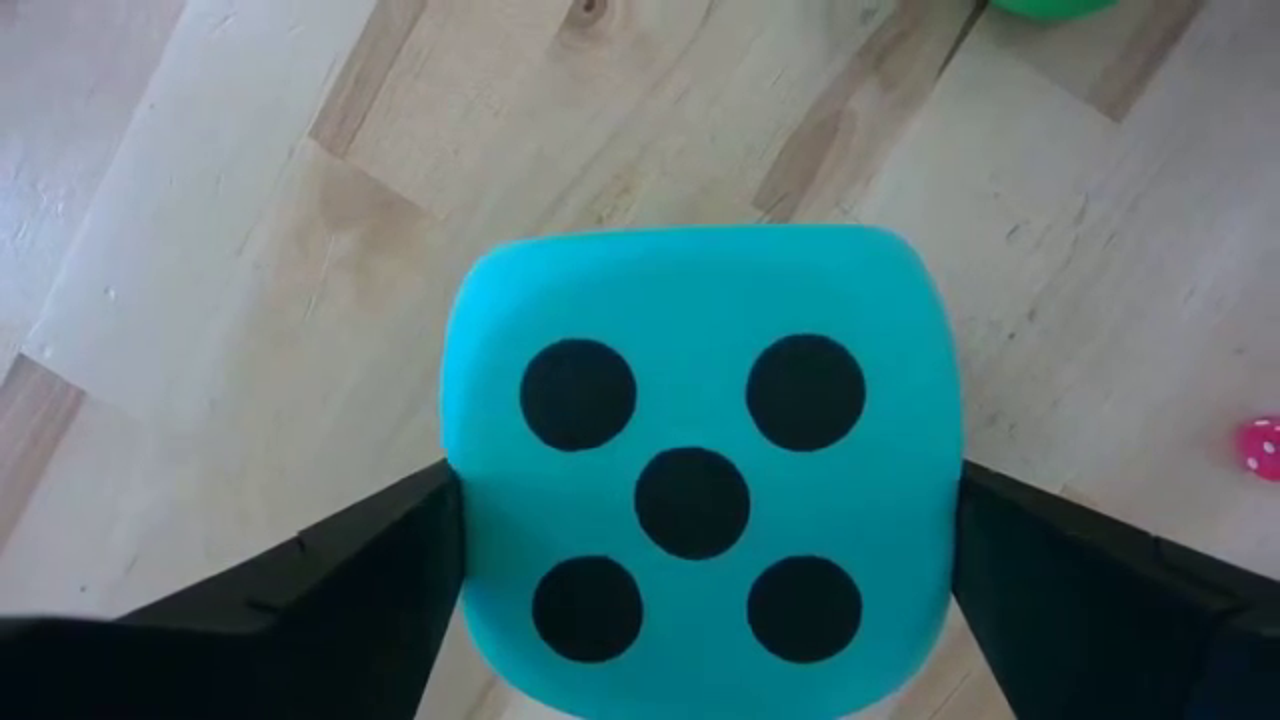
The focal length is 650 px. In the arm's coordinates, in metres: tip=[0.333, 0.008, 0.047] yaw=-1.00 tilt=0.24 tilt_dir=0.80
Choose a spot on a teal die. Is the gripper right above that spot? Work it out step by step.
Teal die: pixel (699, 519)
Spot straight below the gripper: (705, 478)
Offset right in the picture ≈ -0.002 m
Offset up in the picture ≈ -0.003 m
Picture right, in the arm's axes = (cos(yaw), sin(yaw)) = (cos(-1.00), sin(-1.00)) = (0.540, -0.841)
Picture up, in the arm's axes = (-sin(yaw), cos(yaw)) = (0.841, 0.540)
Move = offset right · picture right + offset up · picture up = -0.002 · (0.540, -0.841) + (-0.003) · (0.841, 0.540) = (-0.004, 0.000) m
Goal = tip + move = (0.333, 0.008) + (-0.004, 0.000) = (0.329, 0.008) m
Length of the move = √((-0.004)² + 0.000²) = 0.004 m
Lined up (within 0.02 m)? 0.004 < 0.02, so yes
